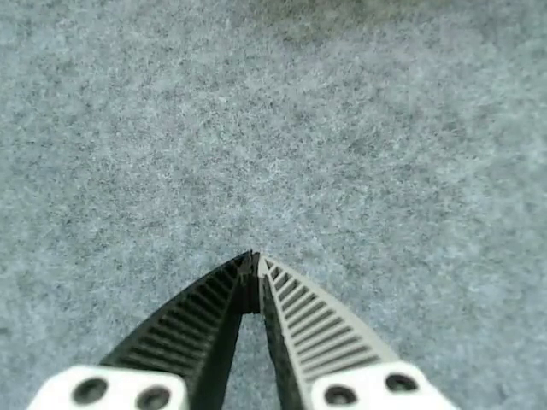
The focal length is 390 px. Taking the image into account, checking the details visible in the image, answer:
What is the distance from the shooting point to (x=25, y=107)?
0.150 m

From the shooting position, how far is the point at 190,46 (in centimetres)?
14.1

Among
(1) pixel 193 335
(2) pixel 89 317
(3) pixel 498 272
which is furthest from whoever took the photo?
(2) pixel 89 317

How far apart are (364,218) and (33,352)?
13.1 centimetres

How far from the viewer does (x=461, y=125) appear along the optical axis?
125mm

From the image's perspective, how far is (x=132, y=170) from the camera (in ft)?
0.466

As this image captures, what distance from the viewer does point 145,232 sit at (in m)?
0.140

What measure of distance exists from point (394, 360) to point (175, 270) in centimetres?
8.3

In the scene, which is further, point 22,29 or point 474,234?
point 22,29

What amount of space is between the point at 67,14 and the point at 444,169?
0.495ft

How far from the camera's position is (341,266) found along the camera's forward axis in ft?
0.422

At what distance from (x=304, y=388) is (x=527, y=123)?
107 millimetres

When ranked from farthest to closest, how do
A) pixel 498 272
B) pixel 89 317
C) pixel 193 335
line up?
pixel 89 317 > pixel 498 272 > pixel 193 335

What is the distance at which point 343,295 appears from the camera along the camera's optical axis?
0.420ft

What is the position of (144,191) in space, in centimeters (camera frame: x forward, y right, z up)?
(14.1, -4.7, 0.5)

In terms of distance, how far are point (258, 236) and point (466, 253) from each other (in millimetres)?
67

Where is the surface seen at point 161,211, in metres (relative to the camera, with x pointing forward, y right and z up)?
(0.139, -0.041, -0.003)

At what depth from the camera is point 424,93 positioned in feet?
0.418

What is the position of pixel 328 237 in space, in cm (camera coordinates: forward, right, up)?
(13.0, 1.8, -1.1)

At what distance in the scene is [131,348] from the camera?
0.275ft

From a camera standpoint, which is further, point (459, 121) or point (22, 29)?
point (22, 29)

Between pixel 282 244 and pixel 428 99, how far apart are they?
68 mm

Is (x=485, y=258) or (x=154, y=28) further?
(x=154, y=28)
